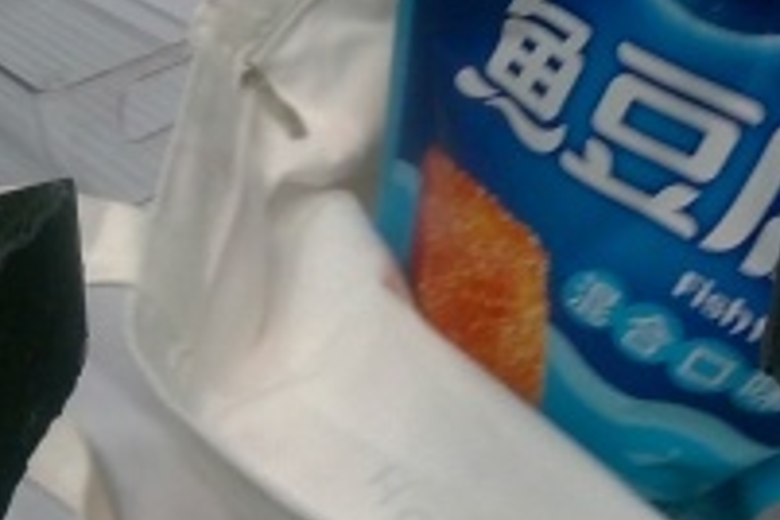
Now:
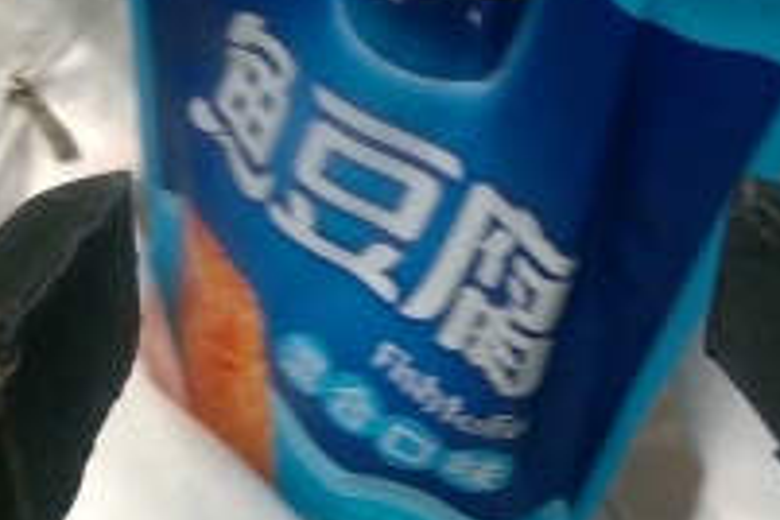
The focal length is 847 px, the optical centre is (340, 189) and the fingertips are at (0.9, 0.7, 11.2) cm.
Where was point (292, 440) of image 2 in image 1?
[569, 375]
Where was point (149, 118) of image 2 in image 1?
[398, 93]
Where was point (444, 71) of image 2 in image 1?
[751, 26]
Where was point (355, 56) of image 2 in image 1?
[659, 15]
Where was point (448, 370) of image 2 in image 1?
[755, 294]
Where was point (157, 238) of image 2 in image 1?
[383, 207]
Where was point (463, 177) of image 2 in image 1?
[764, 120]
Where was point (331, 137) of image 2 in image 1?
[633, 89]
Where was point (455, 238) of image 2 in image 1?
[756, 175]
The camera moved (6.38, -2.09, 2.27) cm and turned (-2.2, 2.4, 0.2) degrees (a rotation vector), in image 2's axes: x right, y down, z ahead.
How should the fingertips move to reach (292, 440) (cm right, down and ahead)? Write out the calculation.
Match in image 1: (569, 375)
Lens distortion: small
With the camera's turn undone = (569, 375) rotated by (2.2, -2.4, -0.2) degrees = (530, 339)
Shift in x = 530 - 292 = 238 px
Pixels from centre = 530 - 340 = 190 px
Depth = (focal length * move right - pixels from centre * move ahead) / shift = (847 * 6.38 - 190 * 2.27) / 238 = (5403.86 - 431.3) / 238 = 4972.56 / 238 = 20.9 cm
Right of the camera = (x - centre x) * depth / focal length = (292 - 340) * 20.9 / 847 = -1.2 cm
Down from the camera = (y - centre y) * depth / focal length = (440 - 189) * 20.9 / 847 = 6.2 cm
From the fingertips = (right, down, depth) - fingertips = (-1.2, 6.2, 20.9) - (0.9, 0.7, 11.2) = (-2.1, 5.5, 9.7) cm
If I closed now, would that point be between the fingertips? no
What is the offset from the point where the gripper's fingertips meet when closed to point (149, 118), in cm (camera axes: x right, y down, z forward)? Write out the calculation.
Match in image 1: (398, 93)
Lens distortion: small
With the camera's turn undone = (398, 93) rotated by (2.2, -2.4, -0.2) degrees = (362, 60)
Shift in x = 362 - 149 = 213 px
Pixels from centre = 362 - 340 = 22 px
Depth = (focal length * move right - pixels from centre * move ahead) / shift = (847 * 6.38 - 22 * 2.27) / 213 = (5403.86 - 49.94) / 213 = 5353.92 / 213 = 25.1 cm
Right of the camera = (x - centre x) * depth / focal length = (149 - 340) * 25.1 / 847 = -5.7 cm
Down from the camera = (y - centre y) * depth / focal length = (118 - 189) * 25.1 / 847 = -2.1 cm
From the fingertips = (right, down, depth) - fingertips = (-5.7, -2.1, 25.1) - (0.9, 0.7, 11.2) = (-6.6, -2.8, 13.9) cm
If I closed now, would that point be between the fingertips? no
